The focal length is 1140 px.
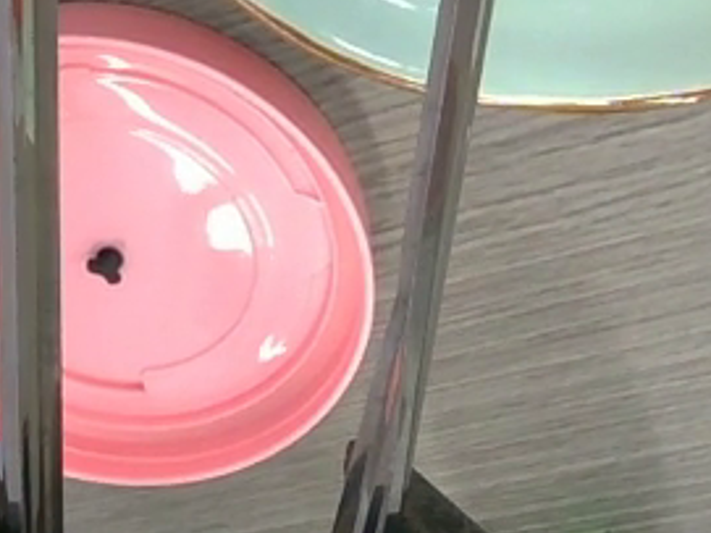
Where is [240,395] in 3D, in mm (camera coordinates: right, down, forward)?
(-30, 32, 284)

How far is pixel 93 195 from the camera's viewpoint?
25.5cm

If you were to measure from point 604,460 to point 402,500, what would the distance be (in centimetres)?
20.0

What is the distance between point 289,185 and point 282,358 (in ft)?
0.157

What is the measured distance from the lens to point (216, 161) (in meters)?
0.250

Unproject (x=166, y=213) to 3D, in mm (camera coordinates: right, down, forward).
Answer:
(-44, -12, 258)

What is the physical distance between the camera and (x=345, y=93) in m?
0.248

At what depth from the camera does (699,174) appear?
0.845 ft

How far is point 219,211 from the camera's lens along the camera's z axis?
25.7 centimetres

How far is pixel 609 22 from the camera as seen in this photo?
21.9cm

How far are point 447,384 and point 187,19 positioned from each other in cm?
11.4

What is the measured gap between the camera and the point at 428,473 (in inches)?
12.21

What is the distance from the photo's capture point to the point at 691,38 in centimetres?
21.9

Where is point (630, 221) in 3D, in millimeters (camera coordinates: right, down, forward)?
(60, -10, 264)

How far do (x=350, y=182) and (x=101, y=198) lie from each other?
0.057m

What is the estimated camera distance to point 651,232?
0.872ft
